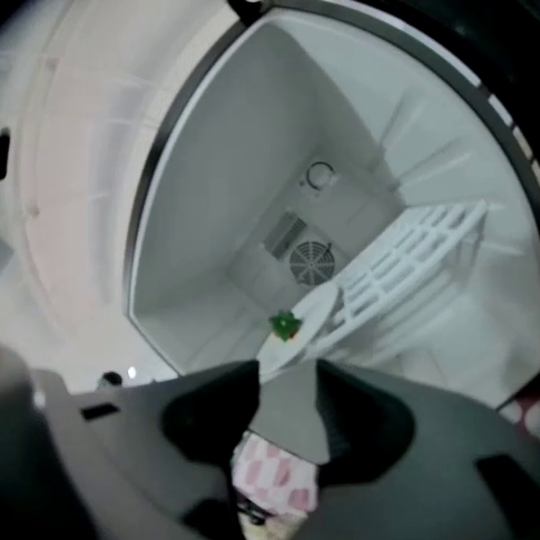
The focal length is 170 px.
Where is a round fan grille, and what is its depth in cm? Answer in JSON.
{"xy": [311, 264], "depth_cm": 28.9}
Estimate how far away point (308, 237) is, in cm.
28.3
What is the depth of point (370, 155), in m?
0.157
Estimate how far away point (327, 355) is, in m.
0.362
